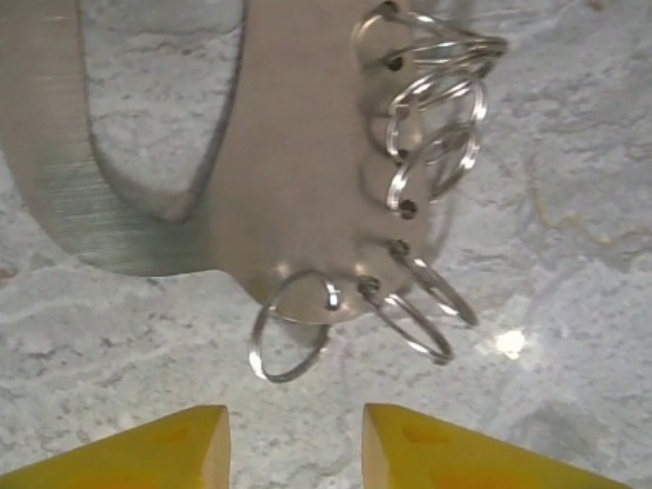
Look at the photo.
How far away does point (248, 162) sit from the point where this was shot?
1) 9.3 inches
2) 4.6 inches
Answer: 2)
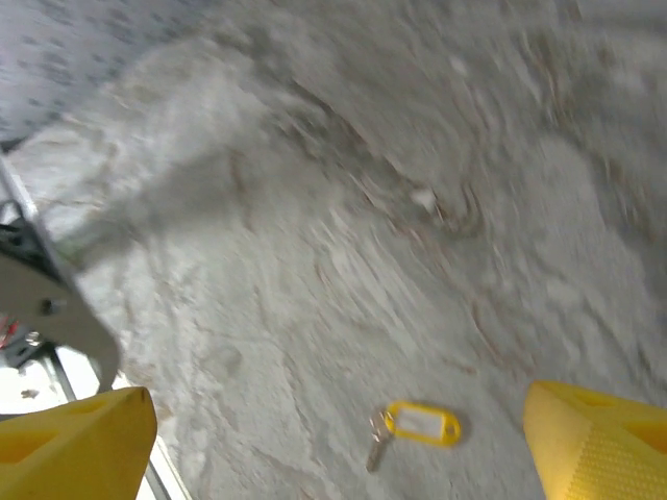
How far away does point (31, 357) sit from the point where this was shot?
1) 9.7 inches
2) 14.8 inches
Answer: 2)
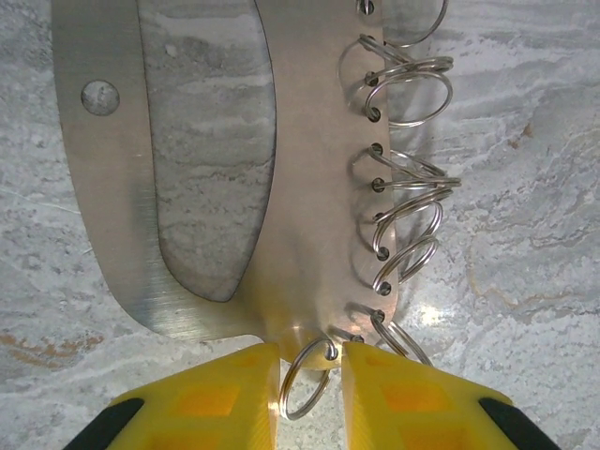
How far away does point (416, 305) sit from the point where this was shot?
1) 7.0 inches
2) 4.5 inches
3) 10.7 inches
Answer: 2)
